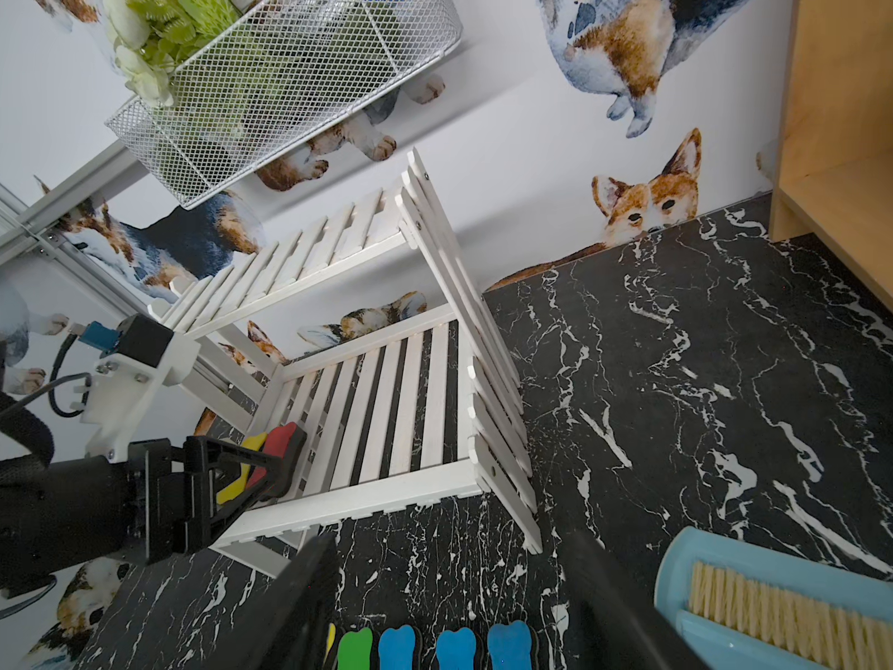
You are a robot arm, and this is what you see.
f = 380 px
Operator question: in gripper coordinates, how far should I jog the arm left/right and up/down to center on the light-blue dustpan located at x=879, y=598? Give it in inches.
Shift 10.8 inches to the right and 6.3 inches down.
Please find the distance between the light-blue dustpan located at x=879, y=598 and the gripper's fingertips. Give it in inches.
I estimate 13.0 inches.
